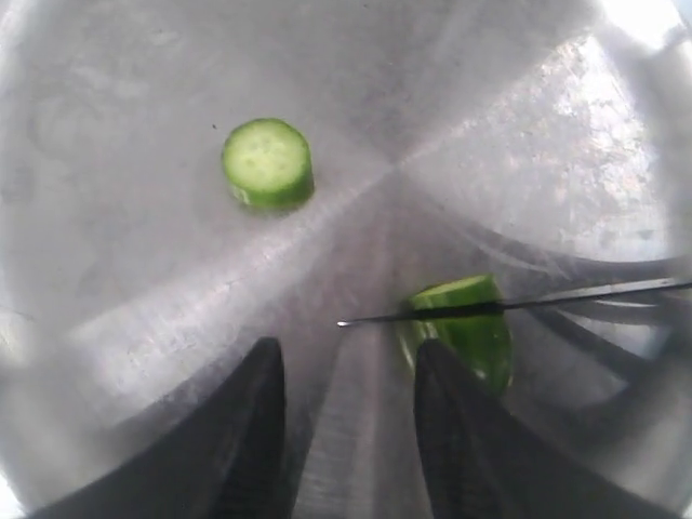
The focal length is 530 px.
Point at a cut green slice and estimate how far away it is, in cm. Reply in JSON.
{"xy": [267, 161], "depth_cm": 15.0}
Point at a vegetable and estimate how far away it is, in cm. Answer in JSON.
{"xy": [467, 332], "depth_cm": 14.1}
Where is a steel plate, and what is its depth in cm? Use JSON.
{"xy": [120, 281], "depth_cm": 14.1}
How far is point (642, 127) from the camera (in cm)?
19.9
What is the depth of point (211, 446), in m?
0.08
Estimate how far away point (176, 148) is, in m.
0.16
